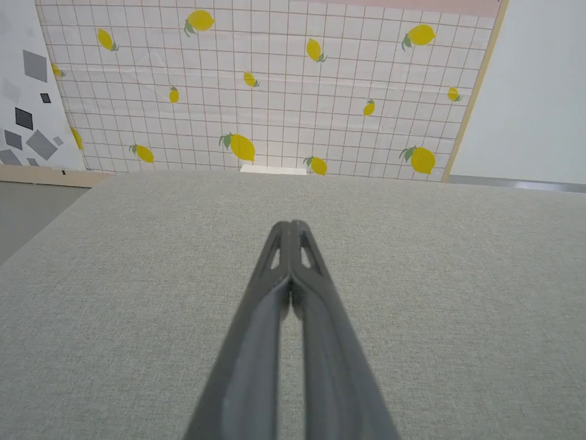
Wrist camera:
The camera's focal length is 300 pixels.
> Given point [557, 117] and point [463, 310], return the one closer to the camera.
point [463, 310]
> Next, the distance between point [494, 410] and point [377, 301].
10.5 cm
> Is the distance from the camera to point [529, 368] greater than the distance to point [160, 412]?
yes
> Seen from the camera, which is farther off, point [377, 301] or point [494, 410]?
point [377, 301]
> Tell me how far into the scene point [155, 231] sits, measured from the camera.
33.2 cm
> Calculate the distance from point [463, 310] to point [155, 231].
31.8 cm
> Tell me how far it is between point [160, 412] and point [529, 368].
26.5 cm
